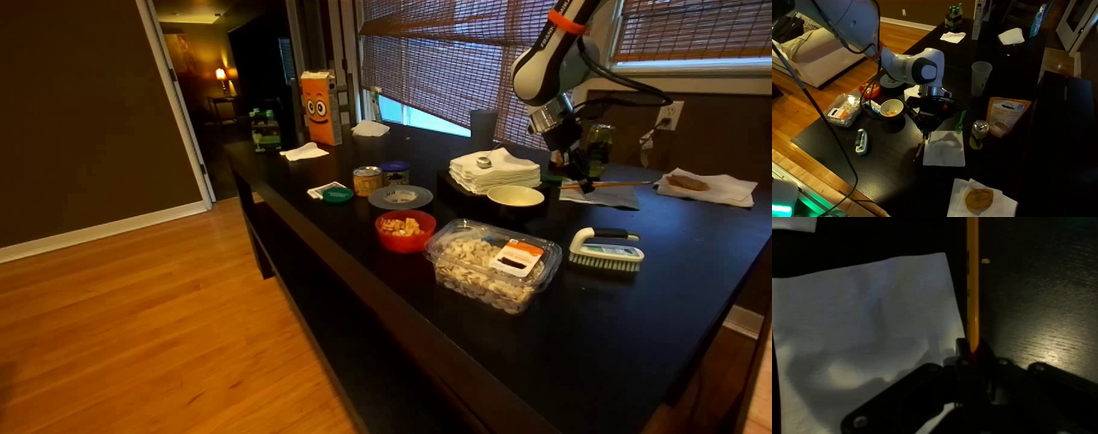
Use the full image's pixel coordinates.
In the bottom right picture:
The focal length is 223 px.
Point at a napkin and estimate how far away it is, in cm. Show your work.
Pixel: (866, 310)
Edge pixels: (777, 361), (963, 329)
Span in pixels = √((963 − 777)² + (361 − 329)²) = 189 px
Real span ≈ 16.4 cm
Depth = focal length × real span ÷ span in pixels = 223 × 16.4 ÷ 189 = 19.4 cm
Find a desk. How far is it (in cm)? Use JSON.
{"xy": [1055, 296], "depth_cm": 20.6}
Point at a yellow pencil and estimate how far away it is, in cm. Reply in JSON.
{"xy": [972, 292], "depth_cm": 15.0}
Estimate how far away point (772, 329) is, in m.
0.199
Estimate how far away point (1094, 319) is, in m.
0.200
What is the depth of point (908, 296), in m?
0.207
